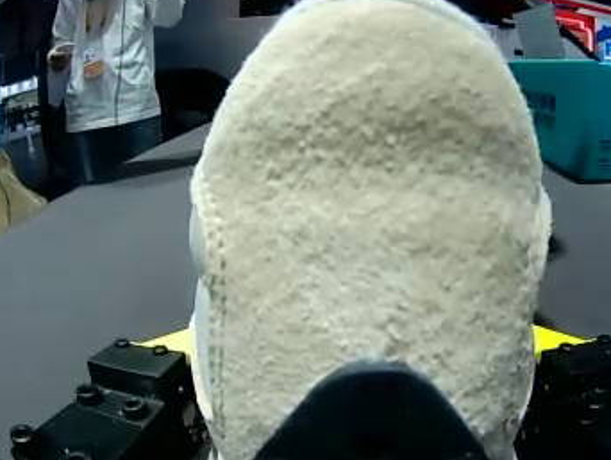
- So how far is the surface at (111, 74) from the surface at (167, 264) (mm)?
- roughly 1375 mm
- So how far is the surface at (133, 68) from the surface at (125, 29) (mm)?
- roughly 166 mm
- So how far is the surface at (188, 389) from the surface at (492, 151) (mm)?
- roughly 85 mm
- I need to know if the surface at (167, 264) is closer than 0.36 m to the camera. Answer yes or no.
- Yes.
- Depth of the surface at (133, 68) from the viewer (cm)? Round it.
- The surface at (133, 68) sits about 132 cm away.
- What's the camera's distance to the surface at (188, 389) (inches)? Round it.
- It's 3 in away.
